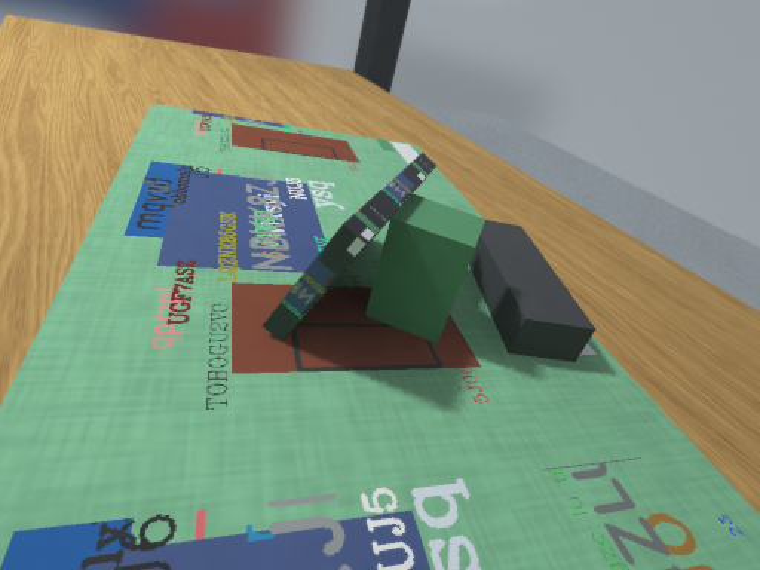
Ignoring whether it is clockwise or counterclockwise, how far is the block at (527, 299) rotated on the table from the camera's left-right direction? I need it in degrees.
86
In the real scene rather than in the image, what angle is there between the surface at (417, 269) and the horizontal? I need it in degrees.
90
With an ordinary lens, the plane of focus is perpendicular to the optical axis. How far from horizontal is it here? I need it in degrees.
58
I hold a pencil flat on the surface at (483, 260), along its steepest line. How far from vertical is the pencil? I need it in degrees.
1
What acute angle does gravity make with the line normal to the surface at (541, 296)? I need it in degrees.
0
